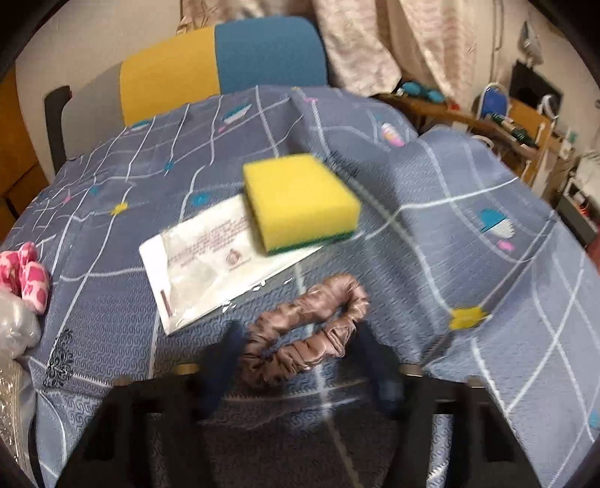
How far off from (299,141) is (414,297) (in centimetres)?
22.6

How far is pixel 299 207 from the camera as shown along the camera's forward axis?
5.94 inches

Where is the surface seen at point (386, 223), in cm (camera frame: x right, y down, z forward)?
(7.1, -3.2, 17.6)

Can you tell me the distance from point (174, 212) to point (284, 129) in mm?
202

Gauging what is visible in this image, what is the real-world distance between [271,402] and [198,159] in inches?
14.58

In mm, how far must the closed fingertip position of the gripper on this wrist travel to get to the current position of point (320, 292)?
23

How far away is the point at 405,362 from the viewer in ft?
0.358

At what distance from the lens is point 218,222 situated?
191 mm

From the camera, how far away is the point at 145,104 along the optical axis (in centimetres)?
52.7

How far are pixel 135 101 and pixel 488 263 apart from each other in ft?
3.284

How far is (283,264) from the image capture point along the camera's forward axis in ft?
0.524

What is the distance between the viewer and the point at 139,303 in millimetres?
143

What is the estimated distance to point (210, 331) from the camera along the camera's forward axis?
0.131m

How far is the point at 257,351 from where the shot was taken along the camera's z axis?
11.2 cm

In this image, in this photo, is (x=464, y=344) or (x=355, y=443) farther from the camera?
(x=464, y=344)

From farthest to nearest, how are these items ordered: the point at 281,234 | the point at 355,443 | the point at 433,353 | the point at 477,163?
the point at 477,163, the point at 281,234, the point at 433,353, the point at 355,443

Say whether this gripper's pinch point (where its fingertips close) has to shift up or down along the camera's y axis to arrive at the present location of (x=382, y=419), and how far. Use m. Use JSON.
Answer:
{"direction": "down", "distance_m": 0.045}

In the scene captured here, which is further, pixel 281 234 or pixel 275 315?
pixel 281 234

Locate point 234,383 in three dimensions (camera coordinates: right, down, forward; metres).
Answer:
(-0.034, 0.065, 0.110)

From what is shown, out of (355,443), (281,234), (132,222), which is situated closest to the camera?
(355,443)

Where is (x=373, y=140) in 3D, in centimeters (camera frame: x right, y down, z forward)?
(11.7, -18.9, 30.7)

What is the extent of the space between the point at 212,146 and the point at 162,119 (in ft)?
1.113

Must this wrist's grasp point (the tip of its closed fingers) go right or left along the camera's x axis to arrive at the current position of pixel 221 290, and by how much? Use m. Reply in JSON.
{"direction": "left", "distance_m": 0.052}

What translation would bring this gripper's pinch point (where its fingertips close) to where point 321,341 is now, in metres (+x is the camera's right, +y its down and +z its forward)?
(0.011, 0.004, -0.015)

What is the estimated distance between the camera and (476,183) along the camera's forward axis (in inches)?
9.03

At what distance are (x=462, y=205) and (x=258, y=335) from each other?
243 mm

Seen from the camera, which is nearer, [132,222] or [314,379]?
[314,379]
